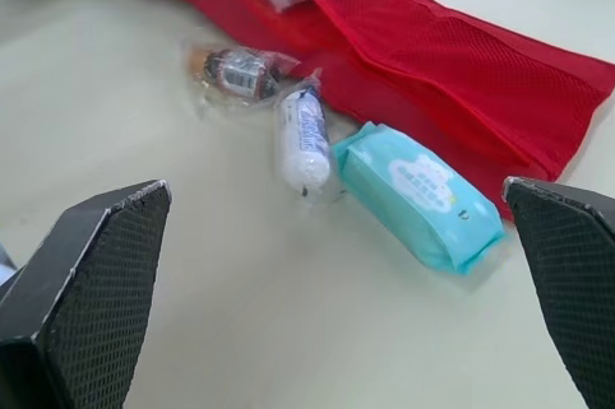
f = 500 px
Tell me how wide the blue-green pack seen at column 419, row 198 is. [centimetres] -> ~4.8 centimetres
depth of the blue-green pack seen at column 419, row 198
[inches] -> ~10.2 inches
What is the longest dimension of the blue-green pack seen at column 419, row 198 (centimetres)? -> ~9.7 centimetres
